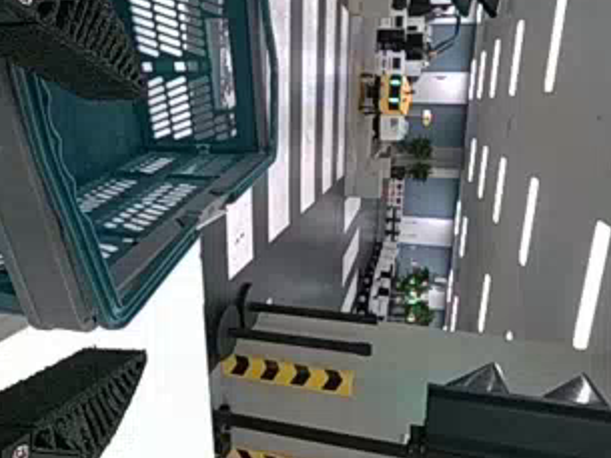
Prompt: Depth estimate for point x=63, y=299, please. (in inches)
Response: 8.3 in

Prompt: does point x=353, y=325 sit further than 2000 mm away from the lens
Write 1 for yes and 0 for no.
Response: 1

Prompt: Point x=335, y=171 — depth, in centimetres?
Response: 570.5 cm

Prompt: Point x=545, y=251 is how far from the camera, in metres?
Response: 5.197 m

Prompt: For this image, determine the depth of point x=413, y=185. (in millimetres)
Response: 12976 mm

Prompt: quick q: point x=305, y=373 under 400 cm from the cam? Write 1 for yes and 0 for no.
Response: 1

